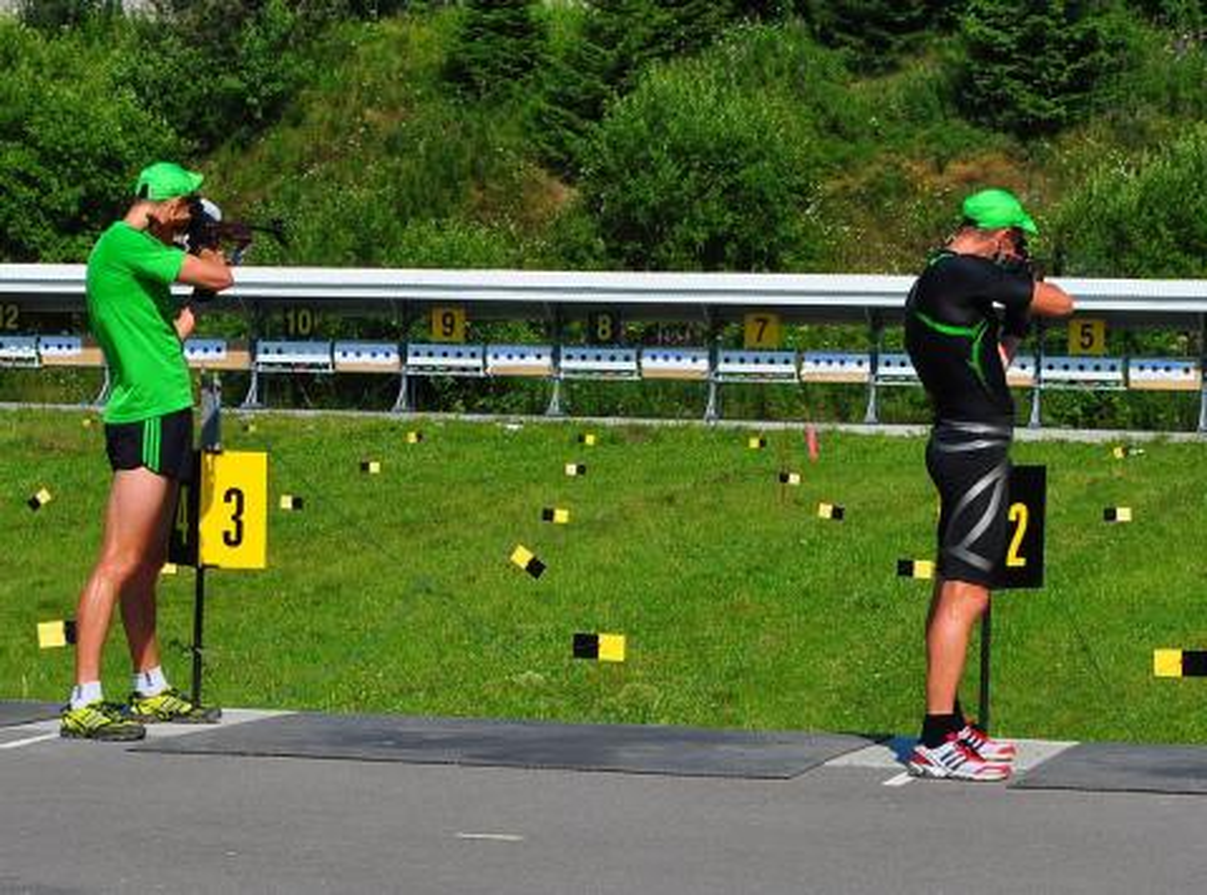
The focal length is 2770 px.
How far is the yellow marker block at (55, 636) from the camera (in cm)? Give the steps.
Edge pixels: (36, 634), (75, 634)
Real size across the view ≈ 17.3 cm
Size in pixels = 75 − 36 = 39 px
Distance = focal length × real size ÷ size in pixels = 2770 × 17.3 ÷ 39 = 1228.7 cm
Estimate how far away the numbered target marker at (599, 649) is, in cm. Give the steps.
Edge pixels: (572, 646), (626, 648)
Real size across the view ≈ 27.5 cm
Size in pixels = √((626 − 572)² + (648 − 646)²) = 54 px
Distance = focal length × real size ÷ size in pixels = 2770 × 27.5 ÷ 54 = 1410.6 cm
